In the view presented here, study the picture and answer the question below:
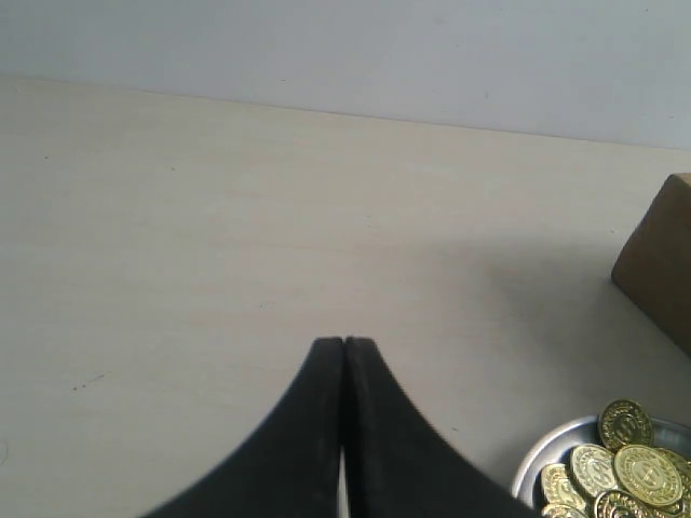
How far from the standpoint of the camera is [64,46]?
59.5 centimetres

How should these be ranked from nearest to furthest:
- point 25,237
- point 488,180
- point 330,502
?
point 330,502 < point 25,237 < point 488,180

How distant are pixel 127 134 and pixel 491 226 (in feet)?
1.211

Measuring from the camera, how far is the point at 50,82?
61.5cm

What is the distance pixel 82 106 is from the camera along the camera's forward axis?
578mm

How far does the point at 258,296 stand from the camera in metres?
0.375

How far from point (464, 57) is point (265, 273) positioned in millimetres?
375

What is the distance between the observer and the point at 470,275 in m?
0.425

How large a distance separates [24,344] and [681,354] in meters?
0.436

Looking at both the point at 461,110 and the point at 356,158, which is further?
the point at 461,110

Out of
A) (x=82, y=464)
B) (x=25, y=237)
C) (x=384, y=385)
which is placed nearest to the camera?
(x=384, y=385)

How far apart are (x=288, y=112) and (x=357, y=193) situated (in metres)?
0.185

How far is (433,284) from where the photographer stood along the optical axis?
410 mm

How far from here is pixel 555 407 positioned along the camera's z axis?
33.1cm

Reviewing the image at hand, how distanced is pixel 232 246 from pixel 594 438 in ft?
0.905

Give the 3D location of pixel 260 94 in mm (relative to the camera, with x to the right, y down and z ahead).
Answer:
(-99, -168, 634)

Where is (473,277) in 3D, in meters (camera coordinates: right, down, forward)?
(0.104, 0.034, 0.424)

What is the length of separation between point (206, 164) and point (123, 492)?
320 millimetres

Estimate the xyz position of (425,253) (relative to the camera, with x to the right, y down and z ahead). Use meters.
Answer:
(0.069, 0.015, 0.443)

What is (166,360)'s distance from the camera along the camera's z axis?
0.320 m

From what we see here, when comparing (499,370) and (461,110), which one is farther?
(461,110)

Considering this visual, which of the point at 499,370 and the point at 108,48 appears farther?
the point at 108,48

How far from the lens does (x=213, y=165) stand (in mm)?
512
